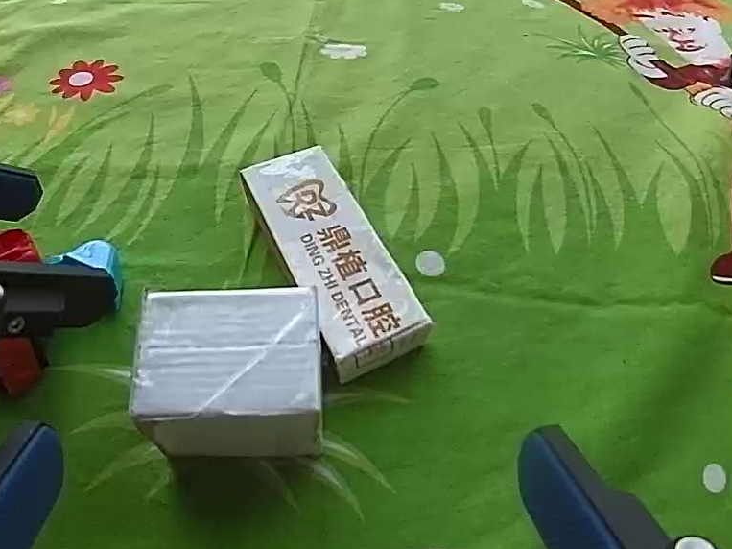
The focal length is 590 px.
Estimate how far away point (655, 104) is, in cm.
23.9
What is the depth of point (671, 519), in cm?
13.6
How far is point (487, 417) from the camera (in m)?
0.16
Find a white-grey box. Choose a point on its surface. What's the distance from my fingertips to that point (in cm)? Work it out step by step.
Where the fingertips would meet: at (297, 419), depth ~ 12.9 cm
White-grey box: at (226, 364), depth ~ 13.5 cm
Ahead = object depth - fingertip depth = 13.5 - 12.9 = 0.6 cm
Right of the fingertips ~ -1.6 cm
Down from the fingertips ~ -1.2 cm
Distance = sqrt(ahead**2 + right**2 + down**2) = sqrt(0.6**2 + (-1.6)**2 + (-1.2)**2) = 2.1 cm
